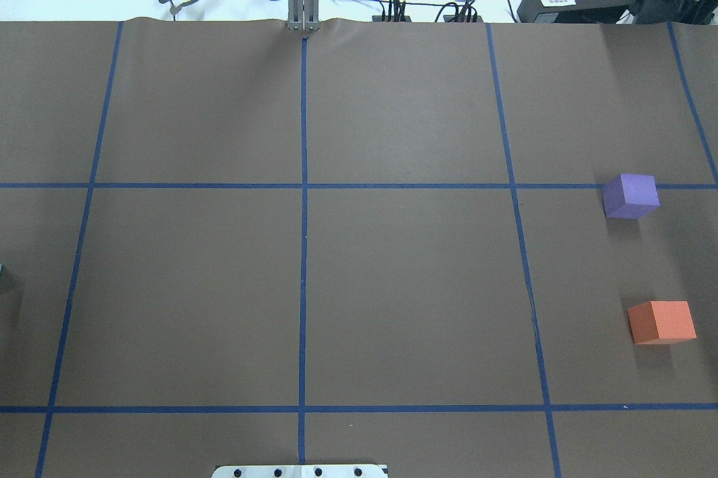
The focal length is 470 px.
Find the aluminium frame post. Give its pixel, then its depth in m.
(303, 15), 0.986 m
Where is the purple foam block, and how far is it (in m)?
(624, 196), 0.839 m
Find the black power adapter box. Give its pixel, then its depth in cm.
(530, 11), 114.1 cm
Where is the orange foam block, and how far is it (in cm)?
(651, 323), 76.4 cm
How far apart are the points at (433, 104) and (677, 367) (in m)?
0.639
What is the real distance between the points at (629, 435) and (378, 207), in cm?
55.2
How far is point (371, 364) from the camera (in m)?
0.786
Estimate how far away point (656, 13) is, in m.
1.145
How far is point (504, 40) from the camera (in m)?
1.029
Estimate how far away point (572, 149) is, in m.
0.935
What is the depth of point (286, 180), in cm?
90.6
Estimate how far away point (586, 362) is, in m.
0.791
